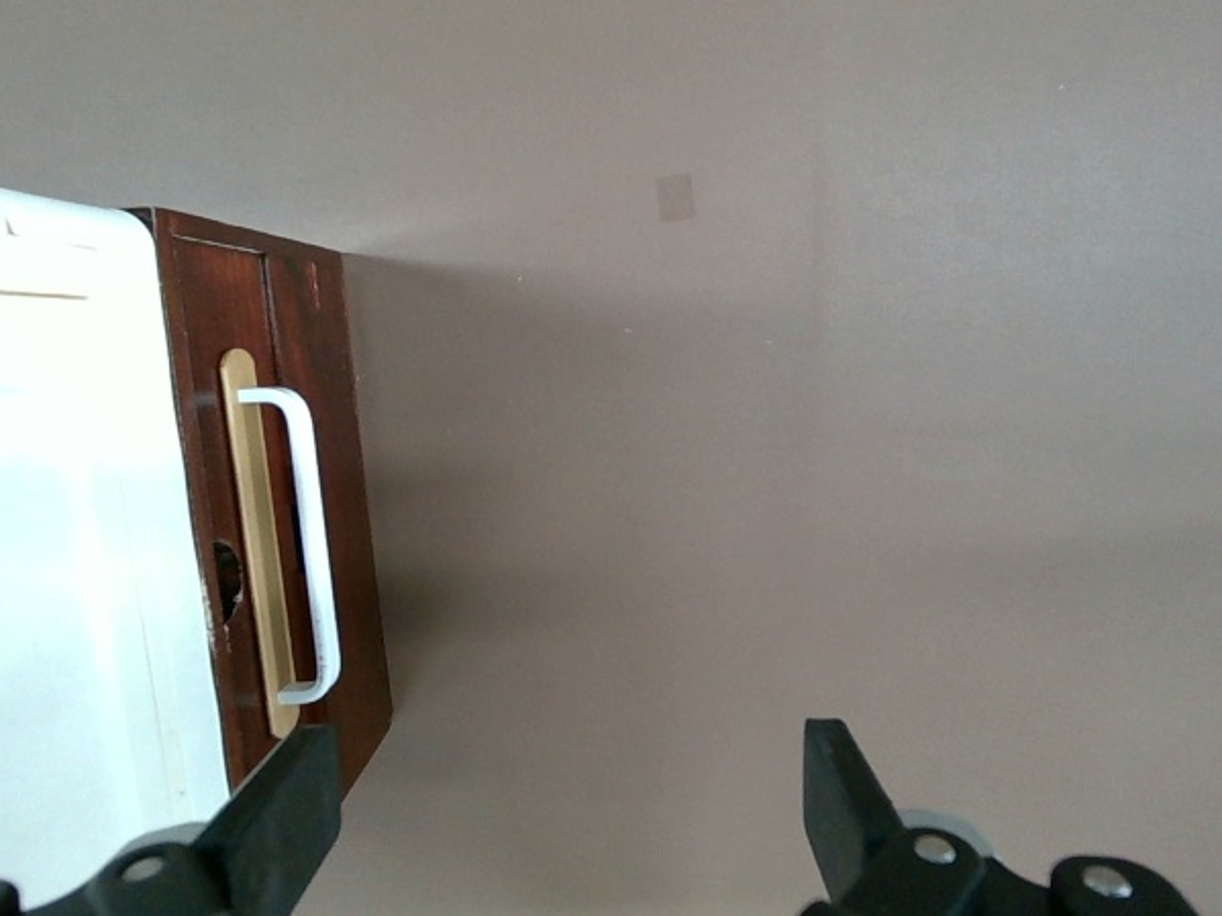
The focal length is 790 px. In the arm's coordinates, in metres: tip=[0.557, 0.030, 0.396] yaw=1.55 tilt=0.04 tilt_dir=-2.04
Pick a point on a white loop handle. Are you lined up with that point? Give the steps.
White loop handle: pixel (284, 400)
Going straight down, the gripper lands at: (625, 435)
Offset right in the image ~ -0.169 m
Offset up in the image ~ 0.039 m
Image right, in the arm's axes = (cos(yaw), sin(yaw)) = (cos(1.55), sin(1.55)) = (0.021, 1.000)
Image up, in the arm's axes = (-sin(yaw), cos(yaw)) = (-1.000, 0.021)
Move = offset right * image right + offset up * image up = -0.169 * (0.021, 1.000) + 0.039 * (-1.000, 0.021) = (-0.043, -0.168) m
New position = tip + move = (0.557, 0.030) + (-0.043, -0.168) = (0.514, -0.138) m
Distance to move = sqrt((-0.043)**2 + (-0.168)**2) = 0.173 m
Lined up (within 0.02 m)? 0.173 >= 0.02, so no
